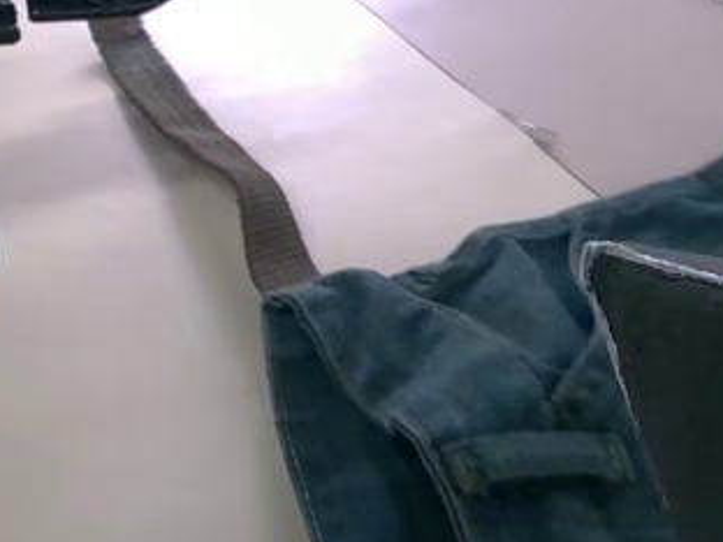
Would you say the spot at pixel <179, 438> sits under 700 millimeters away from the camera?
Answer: Yes.
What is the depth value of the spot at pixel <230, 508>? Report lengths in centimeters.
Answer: 27.4 centimeters.
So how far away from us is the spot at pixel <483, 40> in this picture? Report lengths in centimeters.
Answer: 54.1 centimeters.
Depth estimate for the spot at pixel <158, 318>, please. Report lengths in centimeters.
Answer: 33.8 centimeters.
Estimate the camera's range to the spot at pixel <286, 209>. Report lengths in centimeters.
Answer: 39.2 centimeters.
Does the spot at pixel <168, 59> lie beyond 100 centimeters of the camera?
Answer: No.
